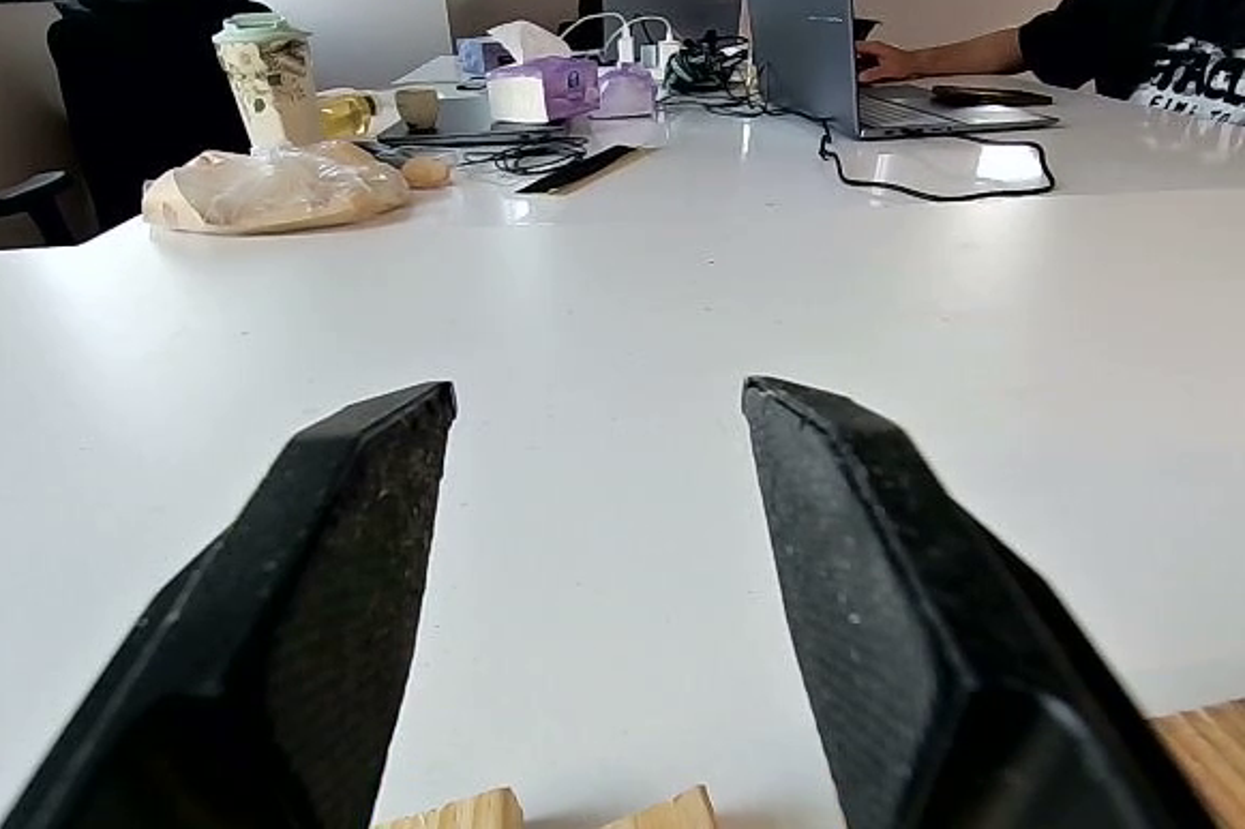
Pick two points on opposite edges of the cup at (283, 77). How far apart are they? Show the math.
Actual size ≈ 8.4 cm
Edges: (229, 86), (314, 73)
Size in the image = √((314 − 229)² + (86 − 73)²) = 86 px
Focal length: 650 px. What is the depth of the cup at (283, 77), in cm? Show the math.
Depth = focal length × actual size ÷ size in the image = 650 × 8.4 ÷ 86 = 63.5 cm
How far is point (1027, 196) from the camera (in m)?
0.579
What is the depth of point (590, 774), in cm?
16.2
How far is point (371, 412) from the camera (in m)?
0.082
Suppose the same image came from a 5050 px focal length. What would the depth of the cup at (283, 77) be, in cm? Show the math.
Depth = focal length × actual size ÷ size in the image = 5050 × 8.4 ÷ 86 = 493.3 cm
